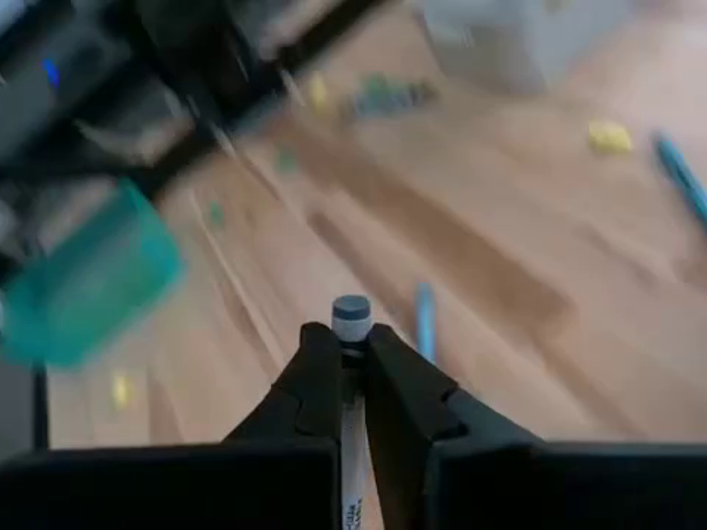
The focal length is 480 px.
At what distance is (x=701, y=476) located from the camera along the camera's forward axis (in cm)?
3.6

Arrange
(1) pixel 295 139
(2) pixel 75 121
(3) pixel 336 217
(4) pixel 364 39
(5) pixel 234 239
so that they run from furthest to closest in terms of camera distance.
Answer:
(2) pixel 75 121 → (4) pixel 364 39 → (1) pixel 295 139 → (5) pixel 234 239 → (3) pixel 336 217

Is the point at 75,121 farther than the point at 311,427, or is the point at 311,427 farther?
the point at 75,121

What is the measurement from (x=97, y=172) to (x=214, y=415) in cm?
34.7

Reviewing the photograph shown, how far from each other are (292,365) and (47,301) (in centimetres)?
55.6

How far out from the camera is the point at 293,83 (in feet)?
1.930

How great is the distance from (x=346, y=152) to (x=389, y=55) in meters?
0.144

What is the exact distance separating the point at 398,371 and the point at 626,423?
21.4 cm

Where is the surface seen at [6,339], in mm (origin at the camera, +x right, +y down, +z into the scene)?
(-333, 72, 430)

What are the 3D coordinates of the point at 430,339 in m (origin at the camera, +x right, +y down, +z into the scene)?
(0.049, 0.048, 0.314)

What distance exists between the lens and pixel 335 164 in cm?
46.5

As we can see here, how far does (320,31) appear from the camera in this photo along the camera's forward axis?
0.618 metres

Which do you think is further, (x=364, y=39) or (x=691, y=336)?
(x=364, y=39)

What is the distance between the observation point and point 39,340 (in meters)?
0.427

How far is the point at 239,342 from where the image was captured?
38.9cm

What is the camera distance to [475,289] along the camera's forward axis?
0.322 metres

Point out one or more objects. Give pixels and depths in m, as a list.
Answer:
- grey crayon (351, 312): 0.100 m

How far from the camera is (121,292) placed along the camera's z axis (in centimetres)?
44.2
